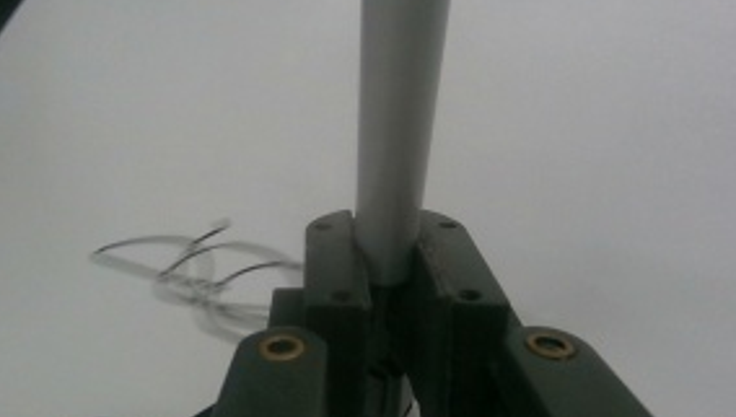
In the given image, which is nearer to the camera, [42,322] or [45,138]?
[42,322]

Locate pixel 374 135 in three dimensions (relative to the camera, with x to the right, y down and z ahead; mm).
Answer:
(1, -11, 84)

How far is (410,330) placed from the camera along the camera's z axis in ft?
0.307

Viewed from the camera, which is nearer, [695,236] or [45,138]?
[695,236]

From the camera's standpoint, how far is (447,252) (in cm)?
9.2

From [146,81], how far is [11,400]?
0.120 meters

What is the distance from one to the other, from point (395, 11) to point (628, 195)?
0.278ft

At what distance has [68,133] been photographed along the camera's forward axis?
0.702 feet

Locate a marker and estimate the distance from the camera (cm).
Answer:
(405,84), 7.9 cm

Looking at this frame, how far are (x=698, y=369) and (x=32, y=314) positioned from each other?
186mm

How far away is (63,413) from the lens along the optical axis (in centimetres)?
15.5

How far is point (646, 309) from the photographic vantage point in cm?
12.2

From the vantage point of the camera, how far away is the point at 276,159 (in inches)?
6.75

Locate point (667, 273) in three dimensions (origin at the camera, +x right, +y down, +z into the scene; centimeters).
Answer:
(6.3, 1.4, 12.3)

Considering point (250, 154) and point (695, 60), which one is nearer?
point (695, 60)

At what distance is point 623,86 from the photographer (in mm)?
144

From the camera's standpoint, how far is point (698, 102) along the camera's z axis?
0.137 metres

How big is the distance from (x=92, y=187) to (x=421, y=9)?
0.162 metres
